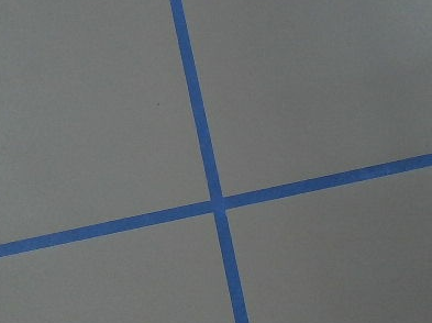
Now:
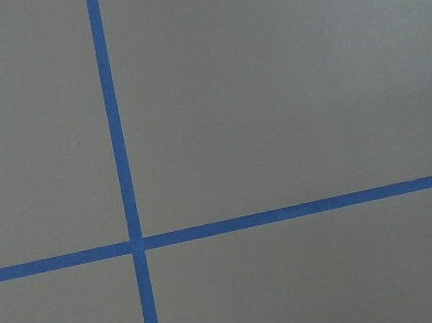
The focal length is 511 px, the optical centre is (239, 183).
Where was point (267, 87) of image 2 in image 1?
[348, 42]
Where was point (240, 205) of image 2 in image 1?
[321, 165]
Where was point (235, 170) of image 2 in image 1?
[316, 129]
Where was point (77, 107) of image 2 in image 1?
[156, 67]
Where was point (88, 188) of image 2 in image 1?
[169, 148]
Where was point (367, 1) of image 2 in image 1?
out of view
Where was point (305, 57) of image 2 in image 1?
[388, 10]
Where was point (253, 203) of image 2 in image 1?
[335, 163]
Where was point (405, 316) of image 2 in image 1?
out of view
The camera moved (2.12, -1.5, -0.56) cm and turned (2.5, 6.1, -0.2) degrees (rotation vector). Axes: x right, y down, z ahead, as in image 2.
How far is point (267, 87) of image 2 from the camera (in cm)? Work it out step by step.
Same point in image 1: (348, 42)
Lens distortion: small
Without the rotation = (348, 42) rotated by (-2.5, -6.1, 0.2) degrees = (292, 68)
Parallax in x = 292 - 267 = 25 px
Pixels from centre = 292 - 239 = 53 px
Depth = (focal length * move right - pixels from centre * move ahead) / parallax = (511 * 2.12 - 53 * (-0.56)) / 25 = (1083.32 - (-29.68)) / 25 = 1113 / 25 = 44.5 cm
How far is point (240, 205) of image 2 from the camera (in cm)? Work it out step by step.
Same point in image 1: (321, 165)
Lens distortion: small
Without the rotation = (321, 165) rotated by (-2.5, -6.1, 0.2) degrees = (266, 188)
Parallax in x = 266 - 240 = 26 px
Pixels from centre = 266 - 239 = 27 px
Depth = (focal length * move right - pixels from centre * move ahead) / parallax = (511 * 2.12 - 27 * (-0.56)) / 26 = (1083.32 - (-15.12)) / 26 = 1098.44 / 26 = 42.2 cm
